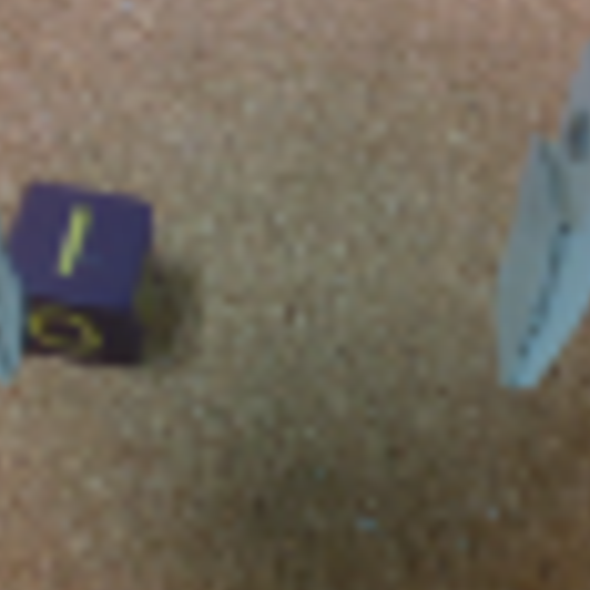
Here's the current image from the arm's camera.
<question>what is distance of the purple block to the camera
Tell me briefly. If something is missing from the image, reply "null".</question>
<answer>Roughly 276 mm from the viewpoint.</answer>
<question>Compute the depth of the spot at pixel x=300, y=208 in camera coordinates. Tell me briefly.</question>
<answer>332 mm, roughly.</answer>
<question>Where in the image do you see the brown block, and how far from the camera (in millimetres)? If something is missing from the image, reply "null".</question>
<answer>null</answer>
